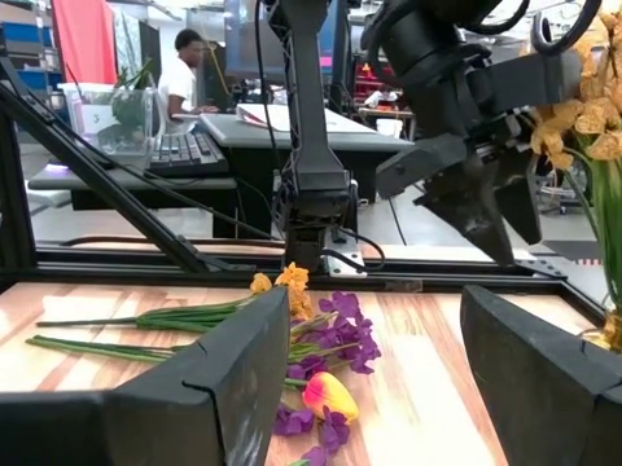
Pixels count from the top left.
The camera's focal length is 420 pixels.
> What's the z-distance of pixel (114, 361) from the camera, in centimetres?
40.3 centimetres or so.
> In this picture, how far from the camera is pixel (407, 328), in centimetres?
I'd say 47.8 centimetres.
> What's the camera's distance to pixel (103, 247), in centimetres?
Maybe 61.1 centimetres.
